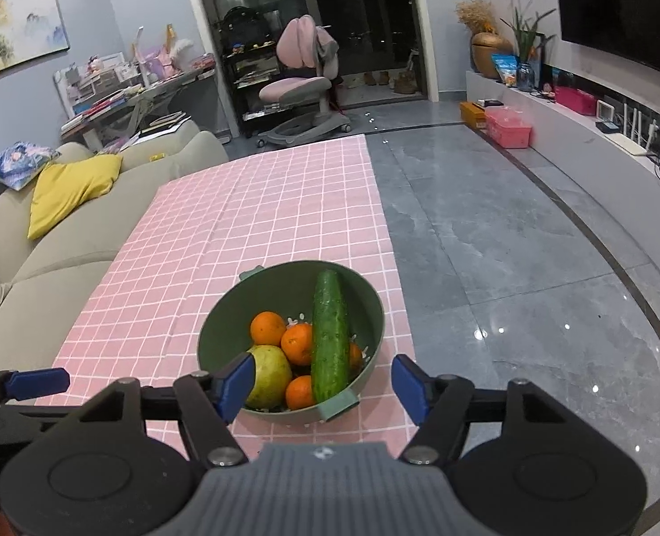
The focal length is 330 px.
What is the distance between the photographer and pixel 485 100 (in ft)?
6.256

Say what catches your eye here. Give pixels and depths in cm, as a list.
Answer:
- pink desk chair (303, 93): 192.0 cm
- green colander bowl (276, 289): 41.0 cm
- cucumber (329, 333): 31.9 cm
- yellow-green pear (269, 373): 31.8 cm

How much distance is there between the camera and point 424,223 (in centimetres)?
124.3

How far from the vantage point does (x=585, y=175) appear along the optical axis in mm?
1197

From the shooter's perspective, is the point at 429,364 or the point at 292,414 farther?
the point at 429,364

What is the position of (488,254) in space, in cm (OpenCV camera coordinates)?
(54.2, -5.0, 105.0)

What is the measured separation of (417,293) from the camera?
3.229 ft

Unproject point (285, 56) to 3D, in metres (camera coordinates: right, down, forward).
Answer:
(-0.301, -1.475, 1.969)

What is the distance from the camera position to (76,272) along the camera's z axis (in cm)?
70.0

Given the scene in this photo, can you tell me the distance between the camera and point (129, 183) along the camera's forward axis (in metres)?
1.076

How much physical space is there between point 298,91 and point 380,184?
91.8 centimetres

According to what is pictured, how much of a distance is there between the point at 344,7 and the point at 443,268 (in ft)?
10.220

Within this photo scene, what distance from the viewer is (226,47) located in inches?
82.98

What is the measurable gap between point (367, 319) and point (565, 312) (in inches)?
31.31

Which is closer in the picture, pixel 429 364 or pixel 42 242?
pixel 429 364

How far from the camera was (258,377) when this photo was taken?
0.313m

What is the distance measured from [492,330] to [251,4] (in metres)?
2.869

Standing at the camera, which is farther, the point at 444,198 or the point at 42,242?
the point at 444,198
